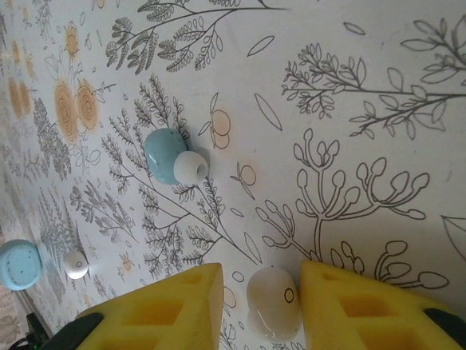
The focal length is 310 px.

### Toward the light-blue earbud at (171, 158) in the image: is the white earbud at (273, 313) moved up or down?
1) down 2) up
2

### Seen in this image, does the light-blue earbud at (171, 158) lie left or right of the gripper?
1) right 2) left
2

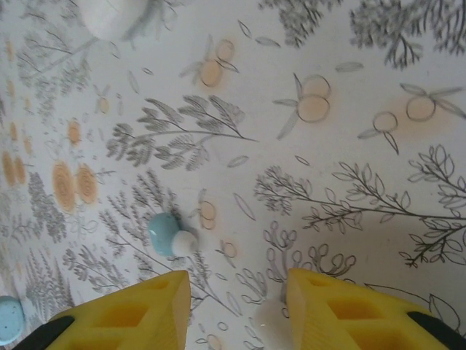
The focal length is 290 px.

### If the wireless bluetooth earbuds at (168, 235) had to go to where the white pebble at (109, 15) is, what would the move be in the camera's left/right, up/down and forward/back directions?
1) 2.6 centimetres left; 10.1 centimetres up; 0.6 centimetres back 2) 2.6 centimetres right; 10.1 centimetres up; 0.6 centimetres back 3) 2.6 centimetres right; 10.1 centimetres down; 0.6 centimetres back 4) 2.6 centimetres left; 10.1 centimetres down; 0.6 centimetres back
1

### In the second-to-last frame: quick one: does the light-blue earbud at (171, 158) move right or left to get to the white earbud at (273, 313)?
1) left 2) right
2

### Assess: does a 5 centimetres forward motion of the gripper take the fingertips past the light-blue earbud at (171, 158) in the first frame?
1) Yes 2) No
1

